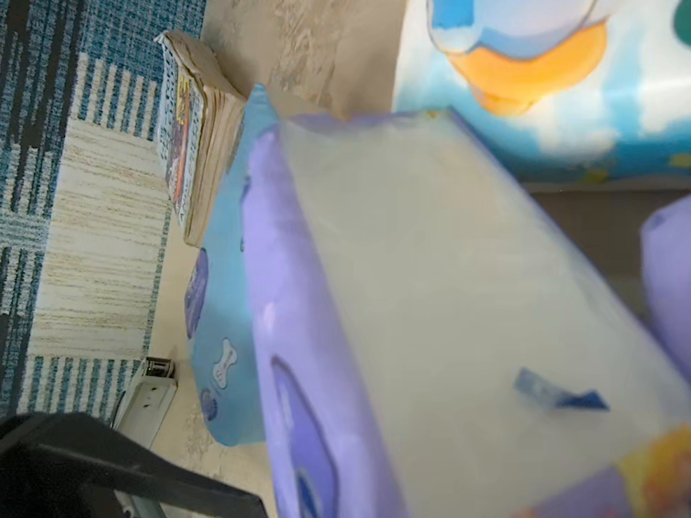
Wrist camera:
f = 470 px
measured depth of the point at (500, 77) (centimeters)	10.7
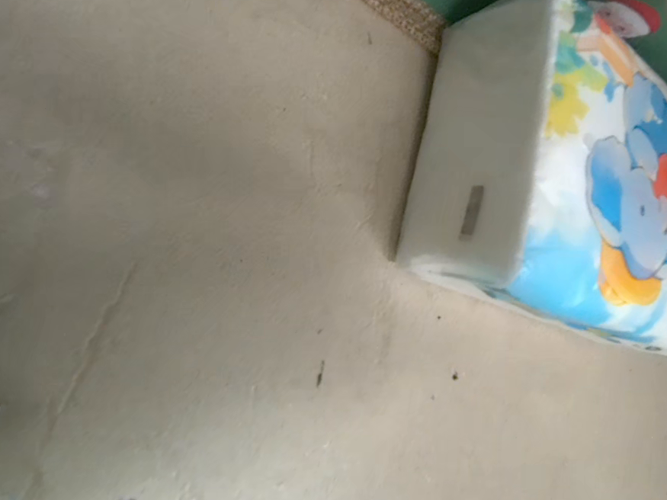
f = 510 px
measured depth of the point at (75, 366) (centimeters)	13.0
